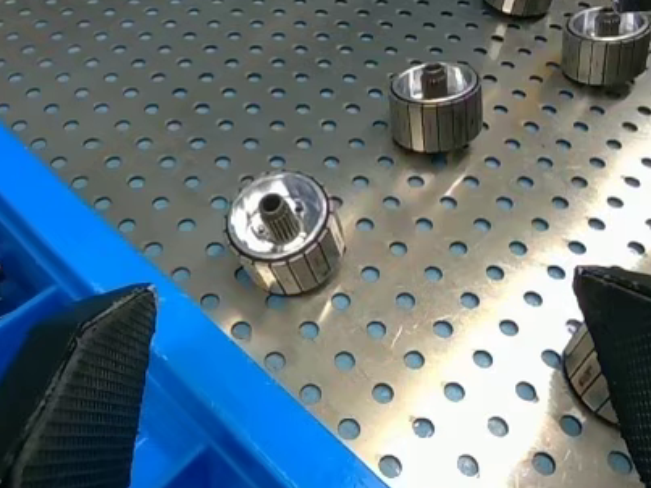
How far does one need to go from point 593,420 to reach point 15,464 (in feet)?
0.576

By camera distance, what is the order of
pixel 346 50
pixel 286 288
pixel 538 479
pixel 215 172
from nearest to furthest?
pixel 538 479, pixel 286 288, pixel 215 172, pixel 346 50

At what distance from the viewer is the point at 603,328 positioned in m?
0.100

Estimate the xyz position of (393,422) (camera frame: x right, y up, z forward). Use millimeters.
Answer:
(20, -53, 192)

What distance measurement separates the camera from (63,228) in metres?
0.149

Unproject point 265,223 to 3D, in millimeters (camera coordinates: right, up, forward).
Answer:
(-19, 6, 209)

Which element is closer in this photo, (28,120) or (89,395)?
(89,395)

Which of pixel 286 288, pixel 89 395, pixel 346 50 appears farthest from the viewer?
pixel 346 50

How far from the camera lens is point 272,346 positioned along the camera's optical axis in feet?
0.685

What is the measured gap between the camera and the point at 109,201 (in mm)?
255

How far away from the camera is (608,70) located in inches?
11.41

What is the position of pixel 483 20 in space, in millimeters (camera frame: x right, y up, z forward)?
(86, 121, 340)

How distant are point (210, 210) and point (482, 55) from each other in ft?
0.546

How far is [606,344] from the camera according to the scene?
0.099 meters

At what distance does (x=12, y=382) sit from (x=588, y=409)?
0.174m

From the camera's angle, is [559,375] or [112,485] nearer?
[112,485]

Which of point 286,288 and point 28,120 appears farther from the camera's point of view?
point 28,120

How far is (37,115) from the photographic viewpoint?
28.4cm

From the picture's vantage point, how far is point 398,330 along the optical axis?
213 millimetres

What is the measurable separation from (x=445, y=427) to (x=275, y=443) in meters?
0.086

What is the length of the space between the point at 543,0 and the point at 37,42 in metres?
0.266

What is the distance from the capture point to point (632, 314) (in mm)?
90

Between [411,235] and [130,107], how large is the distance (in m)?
0.144
